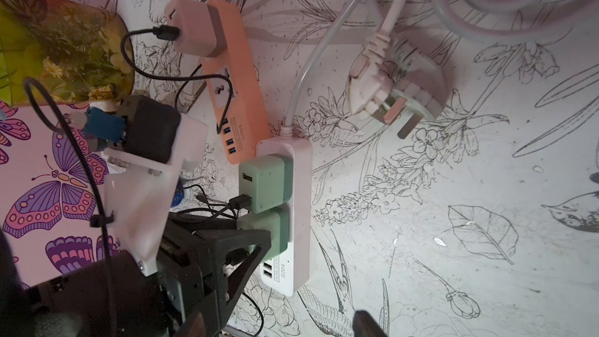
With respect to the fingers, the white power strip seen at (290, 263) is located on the right.
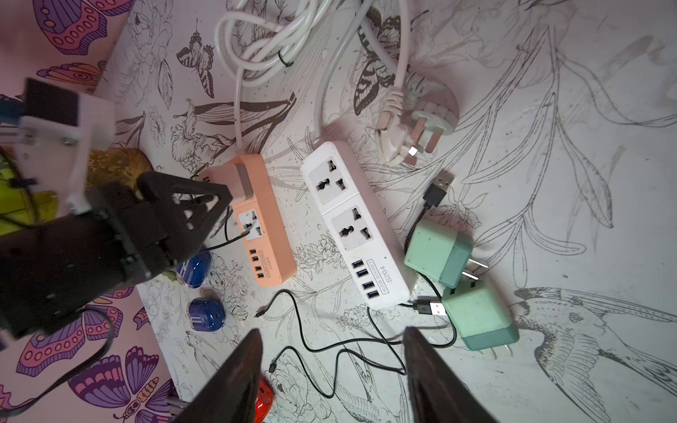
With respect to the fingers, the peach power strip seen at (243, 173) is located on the left.
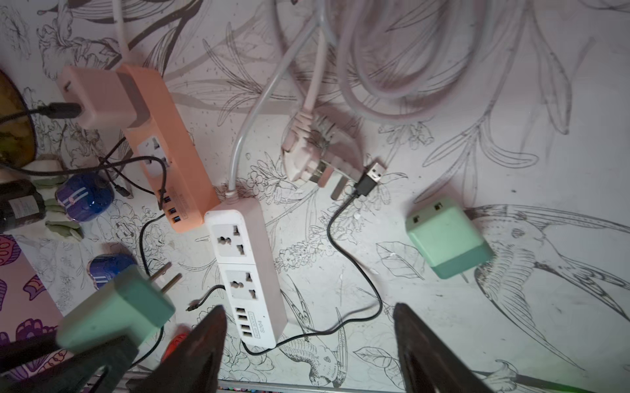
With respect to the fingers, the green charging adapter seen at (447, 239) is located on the right.
